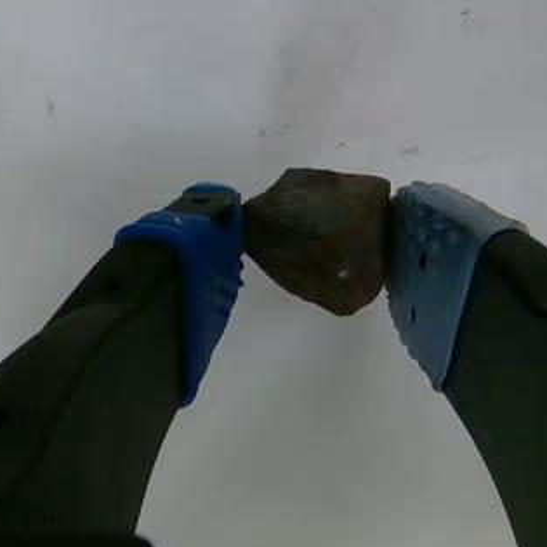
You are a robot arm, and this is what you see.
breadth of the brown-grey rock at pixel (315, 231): 2.6 cm
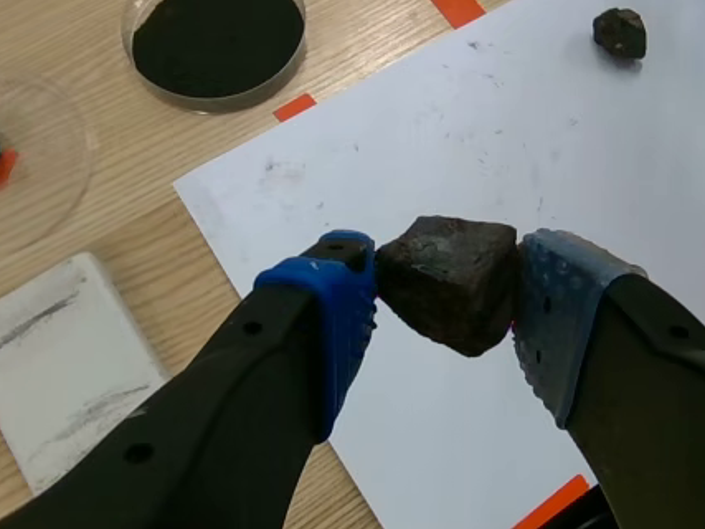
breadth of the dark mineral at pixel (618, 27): 2.4 cm
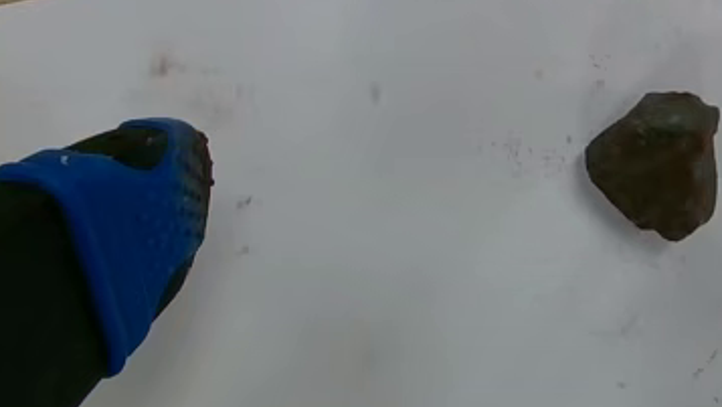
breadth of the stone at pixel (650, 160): 2.6 cm
